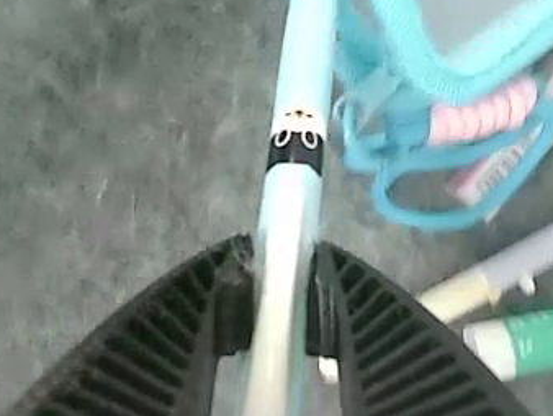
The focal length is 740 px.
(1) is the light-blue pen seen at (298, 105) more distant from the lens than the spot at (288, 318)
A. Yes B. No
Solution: A
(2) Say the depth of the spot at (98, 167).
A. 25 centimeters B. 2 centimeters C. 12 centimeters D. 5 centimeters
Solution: A
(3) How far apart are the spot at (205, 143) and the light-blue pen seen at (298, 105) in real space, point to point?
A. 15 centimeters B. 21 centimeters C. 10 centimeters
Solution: C
